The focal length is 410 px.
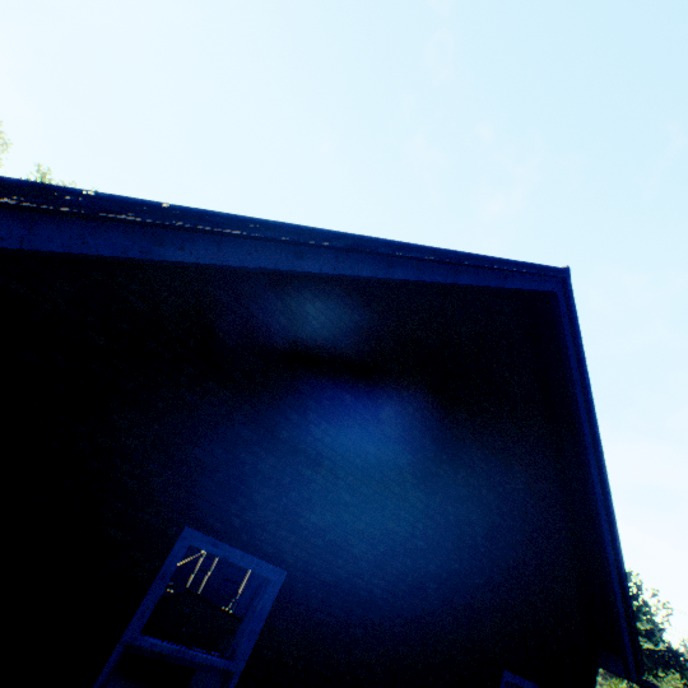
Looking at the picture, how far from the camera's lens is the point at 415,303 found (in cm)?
488

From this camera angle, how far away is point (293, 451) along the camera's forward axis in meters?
3.61

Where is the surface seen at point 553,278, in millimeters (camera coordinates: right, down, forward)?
(3058, -948, 6068)

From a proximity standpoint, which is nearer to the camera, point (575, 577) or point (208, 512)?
point (208, 512)

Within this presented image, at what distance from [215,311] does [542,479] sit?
569cm

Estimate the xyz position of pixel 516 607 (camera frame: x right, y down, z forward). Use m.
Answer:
(2.42, 3.70, 5.58)

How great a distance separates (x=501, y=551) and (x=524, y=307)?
3.62m

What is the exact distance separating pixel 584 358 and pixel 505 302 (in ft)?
5.01

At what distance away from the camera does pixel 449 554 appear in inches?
189

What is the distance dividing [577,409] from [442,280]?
11.7ft

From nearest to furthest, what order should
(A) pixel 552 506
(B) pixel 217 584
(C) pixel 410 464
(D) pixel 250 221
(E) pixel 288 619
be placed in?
(D) pixel 250 221
(E) pixel 288 619
(C) pixel 410 464
(A) pixel 552 506
(B) pixel 217 584

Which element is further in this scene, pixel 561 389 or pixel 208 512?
pixel 561 389

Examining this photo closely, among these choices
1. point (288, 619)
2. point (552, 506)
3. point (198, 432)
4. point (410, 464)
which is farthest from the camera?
point (552, 506)

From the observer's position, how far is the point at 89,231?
2341 millimetres

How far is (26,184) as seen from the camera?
211 centimetres

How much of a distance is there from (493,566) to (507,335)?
3.22 m

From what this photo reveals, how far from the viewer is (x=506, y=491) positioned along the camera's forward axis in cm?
570

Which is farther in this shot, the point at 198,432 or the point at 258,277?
the point at 258,277

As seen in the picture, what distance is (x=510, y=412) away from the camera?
5959 mm

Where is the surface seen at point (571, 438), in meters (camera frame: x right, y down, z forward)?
(3.70, 1.55, 6.63)

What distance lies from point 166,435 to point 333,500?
1699mm

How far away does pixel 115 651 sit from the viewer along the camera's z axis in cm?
257

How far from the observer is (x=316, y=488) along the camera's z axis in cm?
372
